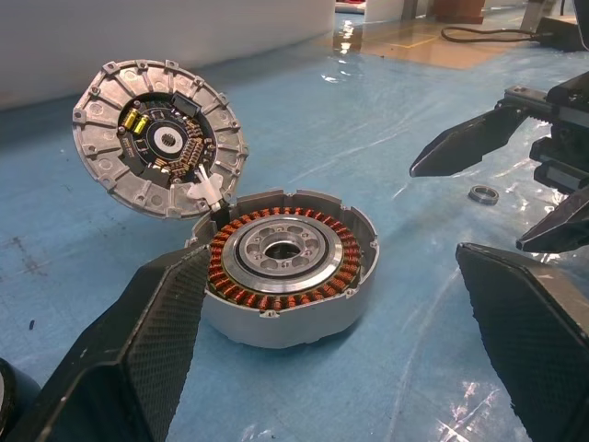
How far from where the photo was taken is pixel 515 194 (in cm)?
27.0

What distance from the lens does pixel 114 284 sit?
0.204m

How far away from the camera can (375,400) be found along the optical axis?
14.5cm

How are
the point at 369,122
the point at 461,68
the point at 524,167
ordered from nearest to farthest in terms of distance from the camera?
the point at 524,167 < the point at 369,122 < the point at 461,68

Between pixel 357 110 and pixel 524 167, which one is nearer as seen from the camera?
pixel 524 167

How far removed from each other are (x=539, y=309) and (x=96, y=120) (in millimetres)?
191

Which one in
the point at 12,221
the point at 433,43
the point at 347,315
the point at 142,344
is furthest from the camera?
the point at 433,43

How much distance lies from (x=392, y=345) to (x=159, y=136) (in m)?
0.159

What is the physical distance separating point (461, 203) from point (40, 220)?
0.307 metres

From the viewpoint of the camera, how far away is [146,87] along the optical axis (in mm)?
191

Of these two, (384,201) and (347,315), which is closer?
(347,315)

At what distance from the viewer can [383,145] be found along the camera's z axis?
1.141 ft

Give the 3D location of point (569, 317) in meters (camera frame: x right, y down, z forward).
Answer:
(0.048, 0.016, 0.062)

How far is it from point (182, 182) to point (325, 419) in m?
0.135

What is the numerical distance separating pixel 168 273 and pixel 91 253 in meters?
0.181

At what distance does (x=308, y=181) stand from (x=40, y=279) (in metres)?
0.193

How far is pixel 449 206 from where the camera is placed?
260 millimetres

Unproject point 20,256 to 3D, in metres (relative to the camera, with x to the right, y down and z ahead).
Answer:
(-0.175, 0.020, 0.227)

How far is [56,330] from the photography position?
17.9cm

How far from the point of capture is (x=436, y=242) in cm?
22.7

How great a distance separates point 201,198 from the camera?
193 millimetres

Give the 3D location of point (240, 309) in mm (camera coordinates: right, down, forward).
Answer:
(-22, 34, 145)

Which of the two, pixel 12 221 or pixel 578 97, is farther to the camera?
pixel 12 221
